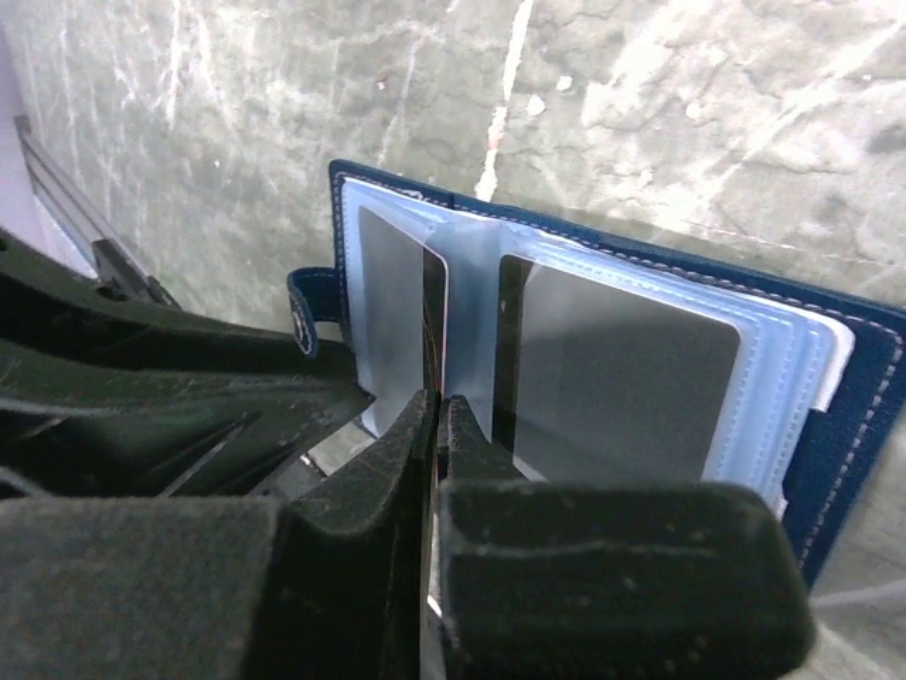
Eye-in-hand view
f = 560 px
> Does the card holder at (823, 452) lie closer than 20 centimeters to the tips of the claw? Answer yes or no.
yes
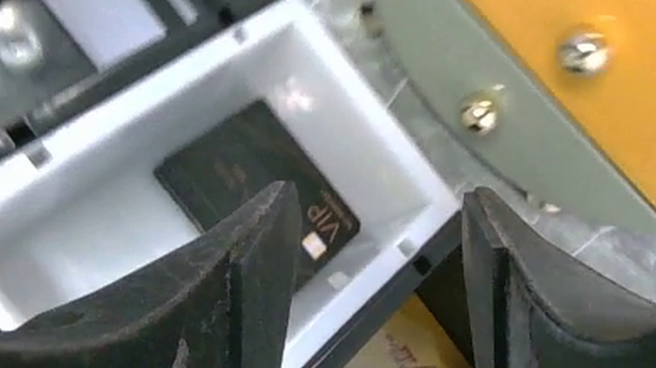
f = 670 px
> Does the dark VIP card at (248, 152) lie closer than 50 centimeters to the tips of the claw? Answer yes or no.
yes
